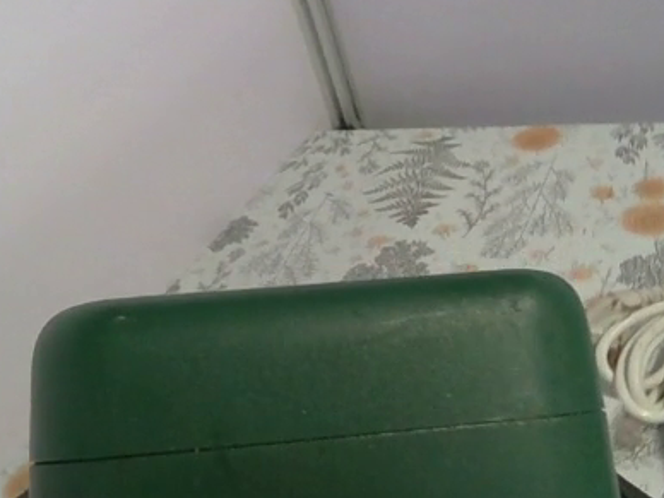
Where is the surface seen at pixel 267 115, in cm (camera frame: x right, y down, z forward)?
(-6.9, -14.3, 79.6)

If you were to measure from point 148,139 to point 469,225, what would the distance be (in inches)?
11.47

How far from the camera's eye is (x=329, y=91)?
883mm

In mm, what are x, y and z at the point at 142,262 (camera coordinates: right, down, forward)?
(-170, 12, 662)

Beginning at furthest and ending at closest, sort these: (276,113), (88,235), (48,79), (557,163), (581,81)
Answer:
(276,113) → (581,81) → (557,163) → (88,235) → (48,79)

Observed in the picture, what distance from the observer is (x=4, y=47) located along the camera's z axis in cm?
53.0

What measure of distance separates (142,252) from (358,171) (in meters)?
0.238

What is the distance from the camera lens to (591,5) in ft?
2.252

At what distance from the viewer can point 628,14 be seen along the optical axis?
0.675m

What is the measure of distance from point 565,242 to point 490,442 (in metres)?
0.536

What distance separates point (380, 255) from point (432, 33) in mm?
286

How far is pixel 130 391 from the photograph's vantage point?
0.066 metres

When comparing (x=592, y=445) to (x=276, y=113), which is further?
(x=276, y=113)

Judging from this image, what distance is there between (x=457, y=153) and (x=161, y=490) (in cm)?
69.5

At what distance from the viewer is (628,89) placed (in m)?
0.718

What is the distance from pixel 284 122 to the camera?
2.693ft

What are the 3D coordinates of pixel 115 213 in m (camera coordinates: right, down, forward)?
(-0.185, -0.031, 0.631)

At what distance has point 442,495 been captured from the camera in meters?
0.067

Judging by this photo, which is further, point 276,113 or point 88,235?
point 276,113

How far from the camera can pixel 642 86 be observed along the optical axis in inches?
27.90

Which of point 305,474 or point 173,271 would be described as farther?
point 173,271

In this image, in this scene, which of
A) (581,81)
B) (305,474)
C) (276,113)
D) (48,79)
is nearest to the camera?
(305,474)
